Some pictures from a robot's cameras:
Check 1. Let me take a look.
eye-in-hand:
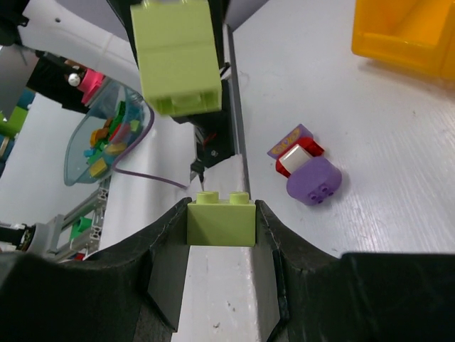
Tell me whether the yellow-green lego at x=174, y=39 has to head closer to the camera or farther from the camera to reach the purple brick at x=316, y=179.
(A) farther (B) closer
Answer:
(A) farther
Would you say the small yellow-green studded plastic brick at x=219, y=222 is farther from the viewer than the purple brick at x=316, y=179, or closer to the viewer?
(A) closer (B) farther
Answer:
(A) closer
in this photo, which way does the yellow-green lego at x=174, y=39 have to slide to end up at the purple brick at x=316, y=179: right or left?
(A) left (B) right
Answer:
(B) right
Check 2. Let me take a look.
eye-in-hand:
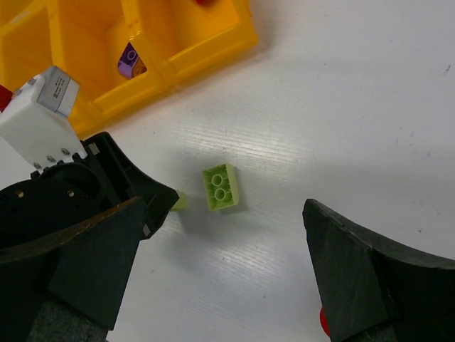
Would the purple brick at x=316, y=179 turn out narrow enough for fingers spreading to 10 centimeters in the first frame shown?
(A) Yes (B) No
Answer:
(A) Yes
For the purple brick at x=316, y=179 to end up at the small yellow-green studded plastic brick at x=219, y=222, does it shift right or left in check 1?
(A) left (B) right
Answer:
(A) left
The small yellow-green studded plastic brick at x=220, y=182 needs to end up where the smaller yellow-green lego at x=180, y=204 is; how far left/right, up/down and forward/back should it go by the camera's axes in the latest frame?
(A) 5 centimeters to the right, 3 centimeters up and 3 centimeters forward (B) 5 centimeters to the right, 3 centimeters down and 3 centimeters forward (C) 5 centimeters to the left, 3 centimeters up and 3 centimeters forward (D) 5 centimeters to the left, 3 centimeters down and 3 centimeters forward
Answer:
(D) 5 centimeters to the left, 3 centimeters down and 3 centimeters forward
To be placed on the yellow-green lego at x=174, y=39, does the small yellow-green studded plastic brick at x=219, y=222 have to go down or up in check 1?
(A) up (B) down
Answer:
(A) up
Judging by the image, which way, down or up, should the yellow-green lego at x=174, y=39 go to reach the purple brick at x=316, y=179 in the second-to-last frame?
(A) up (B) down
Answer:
(B) down
